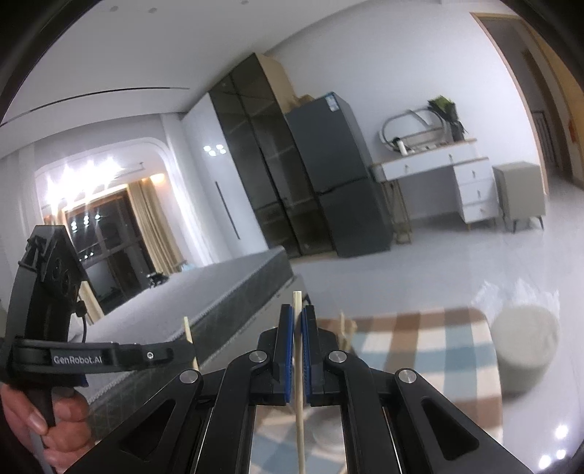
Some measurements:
Question: the surface at [134, 239] further from lens than the surface at [253, 125]
A: Yes B: No
Answer: A

Question: What's the z-distance of the surface at [387, 256] from the camera?
A: 2.89 m B: 1.70 m
Answer: B

Question: Work out which of the surface at [218, 328] and the surface at [203, 202] is closer to the camera.
A: the surface at [218, 328] B: the surface at [203, 202]
Answer: A

